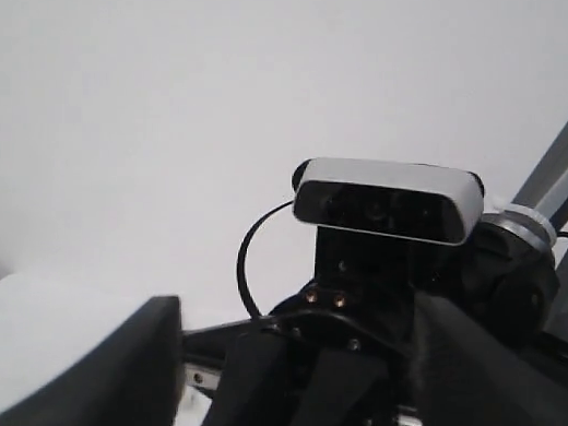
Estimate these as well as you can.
The depth of the spot at pixel (28, 116) is 0.80 metres.
The spot at pixel (392, 152) is at a depth of 0.73 metres.
In camera coordinates, the spot at pixel (460, 208) has a depth of 0.20 metres.
The distance between the lens and the spot at pixel (70, 140) is 0.80 metres.
